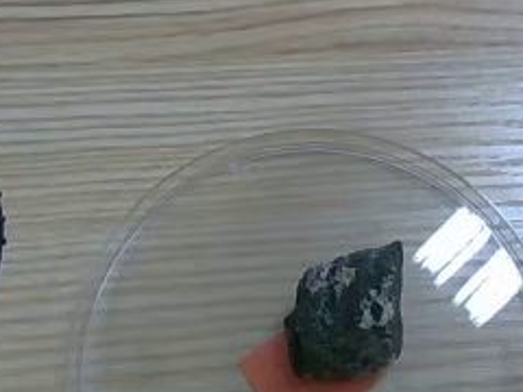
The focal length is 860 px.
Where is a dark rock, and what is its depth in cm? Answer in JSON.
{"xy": [343, 329], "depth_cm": 14.8}
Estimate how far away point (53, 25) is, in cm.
19.9
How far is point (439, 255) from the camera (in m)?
0.176
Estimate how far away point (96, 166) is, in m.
0.187
